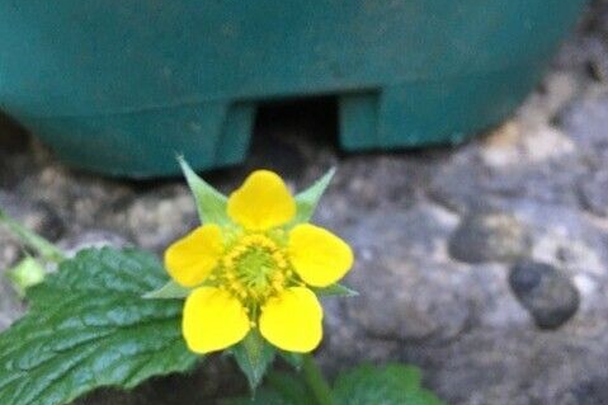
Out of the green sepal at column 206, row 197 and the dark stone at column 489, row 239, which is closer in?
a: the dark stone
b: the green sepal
b

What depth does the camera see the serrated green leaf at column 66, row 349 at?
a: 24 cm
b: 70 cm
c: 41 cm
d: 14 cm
d

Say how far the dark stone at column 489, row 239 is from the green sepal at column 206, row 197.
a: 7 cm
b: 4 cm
b

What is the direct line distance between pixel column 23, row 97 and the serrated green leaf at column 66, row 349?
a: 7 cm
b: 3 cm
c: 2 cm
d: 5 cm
b

